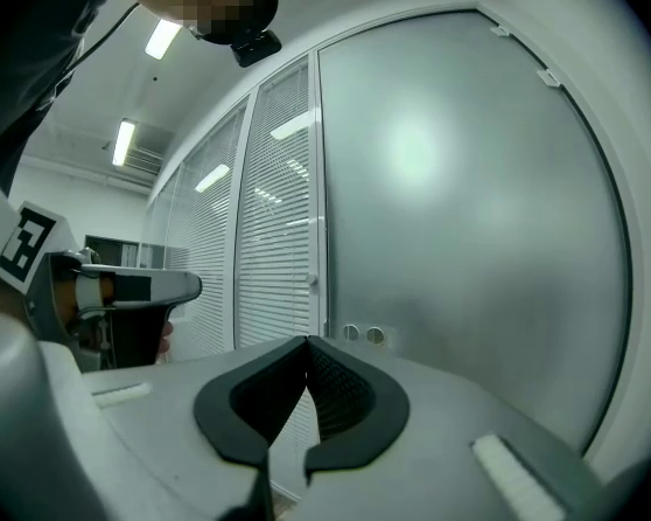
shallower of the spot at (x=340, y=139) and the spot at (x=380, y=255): The spot at (x=380, y=255).
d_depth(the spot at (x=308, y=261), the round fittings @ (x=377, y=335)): 0.097 m.
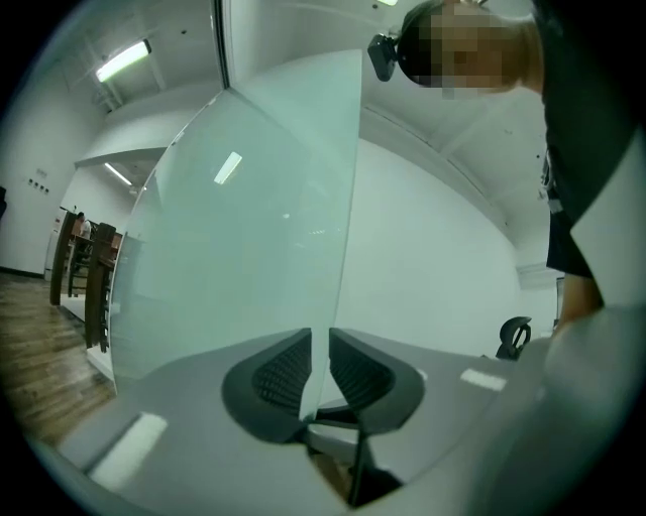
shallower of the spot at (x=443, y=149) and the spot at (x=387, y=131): The spot at (x=387, y=131).
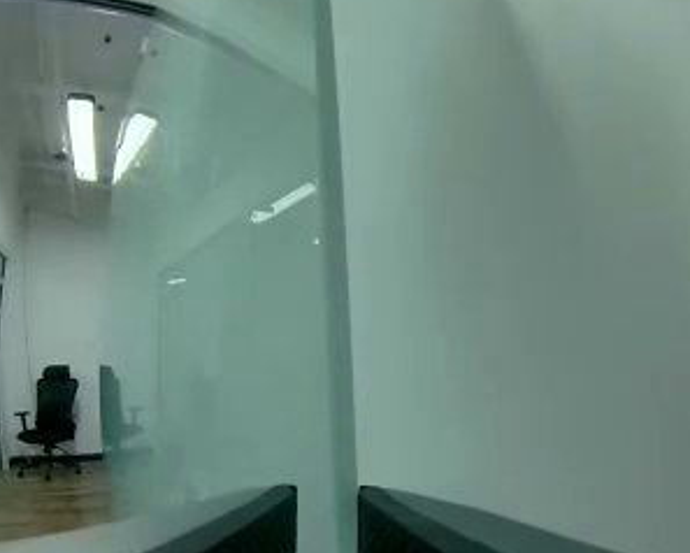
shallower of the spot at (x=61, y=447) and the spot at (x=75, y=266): The spot at (x=61, y=447).
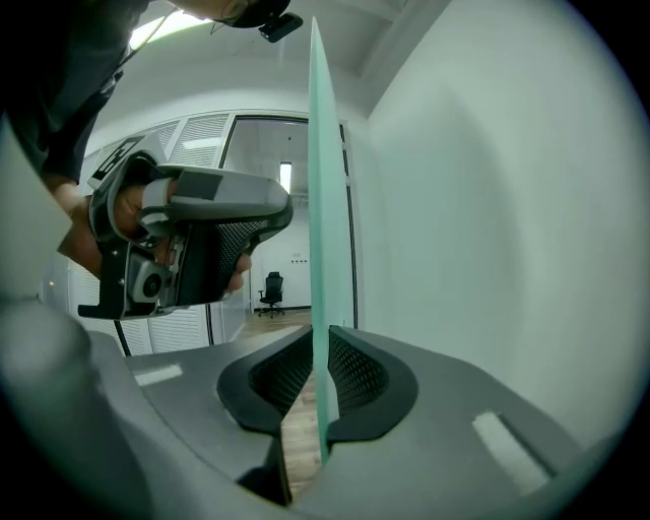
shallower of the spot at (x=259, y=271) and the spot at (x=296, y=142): The spot at (x=296, y=142).
